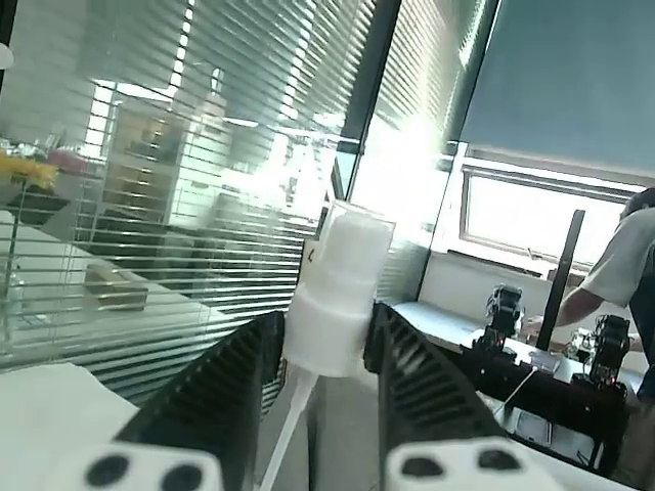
Of point (195, 87) and point (42, 243), which has the smaller depth?

point (42, 243)

Say the depth of point (407, 101).

132.8 centimeters

Of the two, point (122, 476) and point (471, 203), which is closest to the camera?

point (122, 476)

Which one is more in the foreground, point (225, 440) or point (511, 314)?

point (225, 440)

What's the 3D distance point (225, 440) to point (407, 101)?

134.1 centimeters

